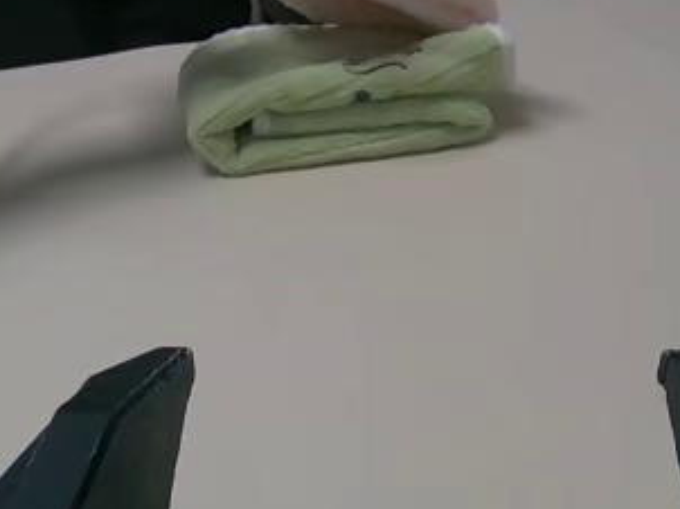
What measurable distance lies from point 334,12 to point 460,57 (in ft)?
0.261

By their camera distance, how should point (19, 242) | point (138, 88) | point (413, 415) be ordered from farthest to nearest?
point (138, 88) > point (19, 242) > point (413, 415)

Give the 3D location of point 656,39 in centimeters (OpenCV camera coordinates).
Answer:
(23.5, -15.9, 66.9)

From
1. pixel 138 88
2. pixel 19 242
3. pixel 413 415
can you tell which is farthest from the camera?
pixel 138 88

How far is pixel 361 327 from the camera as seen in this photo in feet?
1.097

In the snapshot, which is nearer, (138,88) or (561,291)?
(561,291)

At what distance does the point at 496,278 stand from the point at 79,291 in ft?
0.571

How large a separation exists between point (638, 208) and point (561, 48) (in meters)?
0.262

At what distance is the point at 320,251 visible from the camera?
39.3 centimetres

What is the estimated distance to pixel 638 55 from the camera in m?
0.637

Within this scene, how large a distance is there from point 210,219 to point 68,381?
0.134 m

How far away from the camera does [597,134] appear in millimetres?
510

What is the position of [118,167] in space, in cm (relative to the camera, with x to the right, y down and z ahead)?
(-12.2, -4.7, 48.8)

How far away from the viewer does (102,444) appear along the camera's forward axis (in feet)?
0.306

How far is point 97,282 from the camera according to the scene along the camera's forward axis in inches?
14.78

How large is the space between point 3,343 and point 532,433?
0.200 m

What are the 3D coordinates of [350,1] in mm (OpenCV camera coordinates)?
(5, -142, 508)

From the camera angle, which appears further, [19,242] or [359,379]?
[19,242]

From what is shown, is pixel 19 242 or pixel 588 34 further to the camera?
pixel 588 34

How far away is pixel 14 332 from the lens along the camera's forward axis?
344 mm

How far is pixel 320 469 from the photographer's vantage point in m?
0.264

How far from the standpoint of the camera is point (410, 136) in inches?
19.66

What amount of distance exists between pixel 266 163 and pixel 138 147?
0.081m
